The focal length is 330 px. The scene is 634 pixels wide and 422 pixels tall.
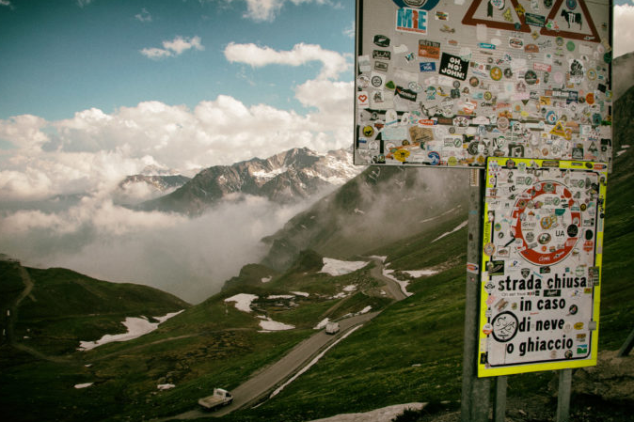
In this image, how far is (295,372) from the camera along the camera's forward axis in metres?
49.3

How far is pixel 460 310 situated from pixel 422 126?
4837cm

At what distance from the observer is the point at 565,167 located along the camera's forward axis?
6.17 meters

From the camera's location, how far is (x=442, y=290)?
72.3 meters

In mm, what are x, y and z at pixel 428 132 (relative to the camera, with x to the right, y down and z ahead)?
(2087, -1459, 6038)

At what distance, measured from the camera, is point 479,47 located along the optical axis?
6130 mm

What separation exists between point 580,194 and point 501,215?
5.81 feet

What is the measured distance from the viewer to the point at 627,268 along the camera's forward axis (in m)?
36.2

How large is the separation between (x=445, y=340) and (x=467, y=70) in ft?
126

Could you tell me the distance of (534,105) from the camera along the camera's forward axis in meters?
6.29

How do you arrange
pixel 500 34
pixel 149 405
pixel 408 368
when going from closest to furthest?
pixel 500 34, pixel 408 368, pixel 149 405

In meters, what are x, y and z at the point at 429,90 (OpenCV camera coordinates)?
(2.11, -2.25, 6.02)

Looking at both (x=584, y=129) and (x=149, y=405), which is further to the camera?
(x=149, y=405)

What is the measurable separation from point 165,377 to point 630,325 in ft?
226

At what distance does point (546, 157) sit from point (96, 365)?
311 feet

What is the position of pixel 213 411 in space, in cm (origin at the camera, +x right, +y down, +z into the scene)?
(-1208, 2341, 3972)

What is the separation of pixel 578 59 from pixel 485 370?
6.40 metres

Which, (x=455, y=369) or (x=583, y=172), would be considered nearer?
(x=583, y=172)

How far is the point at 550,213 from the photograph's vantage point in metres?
6.19

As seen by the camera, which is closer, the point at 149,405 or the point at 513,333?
the point at 513,333

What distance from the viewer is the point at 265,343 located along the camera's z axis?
80.3 meters

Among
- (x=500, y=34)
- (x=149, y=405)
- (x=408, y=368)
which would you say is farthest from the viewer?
(x=149, y=405)

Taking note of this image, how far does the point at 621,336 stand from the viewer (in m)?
17.4
